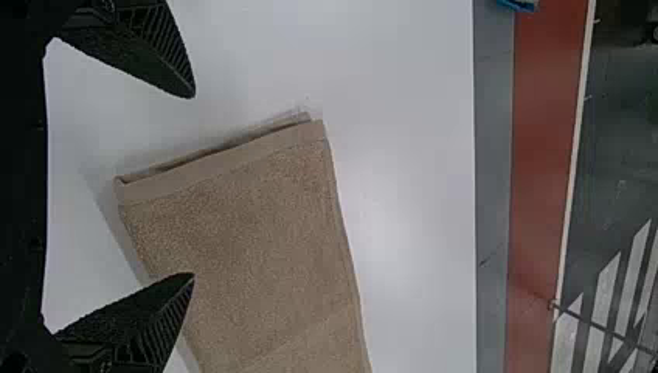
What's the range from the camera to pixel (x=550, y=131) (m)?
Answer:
2.254 metres.
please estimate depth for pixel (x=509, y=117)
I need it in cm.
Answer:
192.6 centimetres.
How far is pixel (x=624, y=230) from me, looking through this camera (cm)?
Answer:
386.7 centimetres.
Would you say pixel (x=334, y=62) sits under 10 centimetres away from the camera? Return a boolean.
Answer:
False
